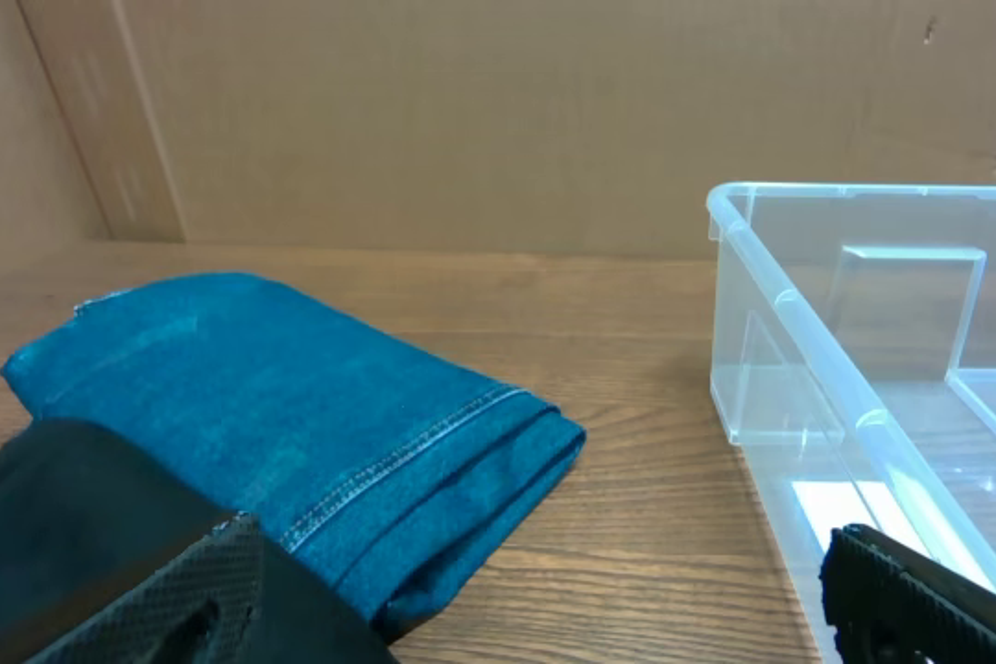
Measured from the fingertips, the black cloth at pixel (72,508) is 23.2 centimeters away.
Measured from the fingertips, the blue cloth at pixel (391,458) is 20.7 centimeters away.
